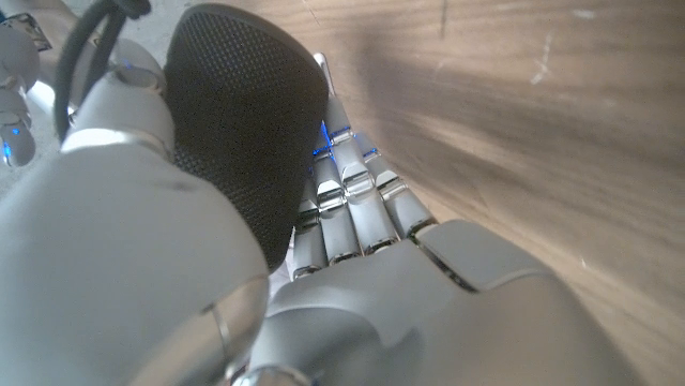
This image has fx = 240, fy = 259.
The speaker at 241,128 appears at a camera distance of 9.3 centimeters.
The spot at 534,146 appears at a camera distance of 13.4 centimeters.
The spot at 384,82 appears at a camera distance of 21.3 centimeters.
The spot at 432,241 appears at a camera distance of 7.5 centimeters.
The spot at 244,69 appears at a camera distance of 8.8 centimeters.
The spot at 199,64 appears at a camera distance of 8.6 centimeters.
